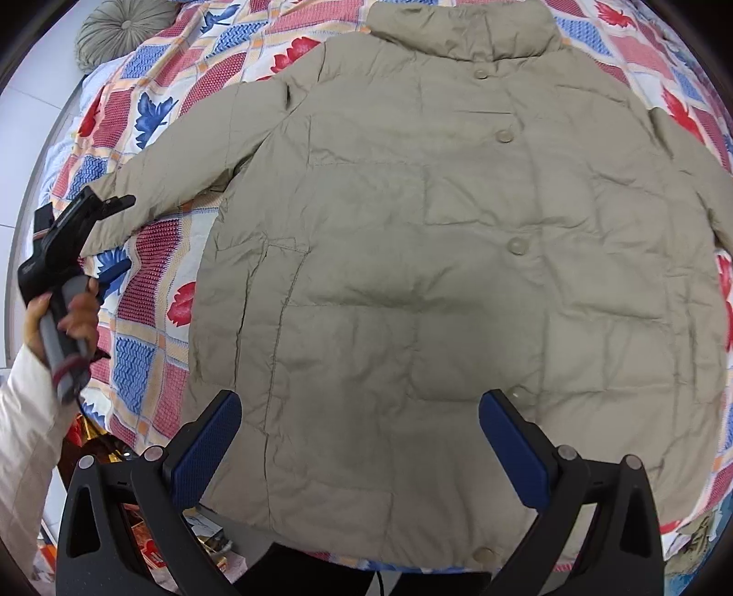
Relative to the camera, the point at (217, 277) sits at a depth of 22.5 cm.
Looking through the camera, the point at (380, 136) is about 19.5 cm away.
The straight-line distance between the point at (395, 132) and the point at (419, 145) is 2.4 cm.
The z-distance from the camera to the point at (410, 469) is 16.1 cm.
